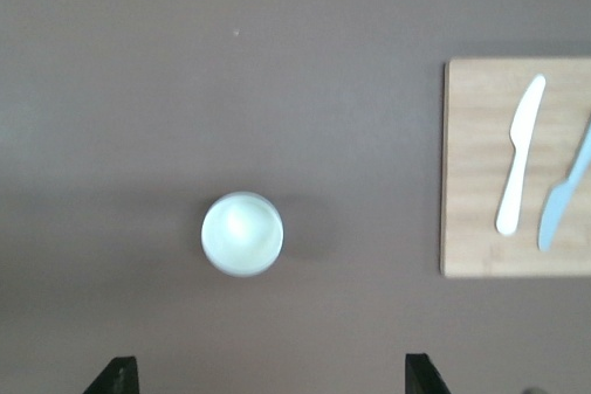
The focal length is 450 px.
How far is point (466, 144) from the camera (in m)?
0.490
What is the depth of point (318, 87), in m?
0.495
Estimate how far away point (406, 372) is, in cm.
15.0
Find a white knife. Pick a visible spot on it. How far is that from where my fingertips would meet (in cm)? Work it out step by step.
Where the fingertips would meet: pixel (271, 361), depth ~ 16.4 cm
White knife: pixel (523, 124), depth ~ 48.6 cm
Ahead = object depth - fingertip depth = 48.6 - 16.4 = 32.2 cm
Right of the fingertips ~ 25.1 cm
Down from the fingertips ~ -13.8 cm
Total distance = sqrt(ahead**2 + right**2 + down**2) = sqrt(32.2**2 + 25.1**2 + (-13.8)**2) = 43.1 cm
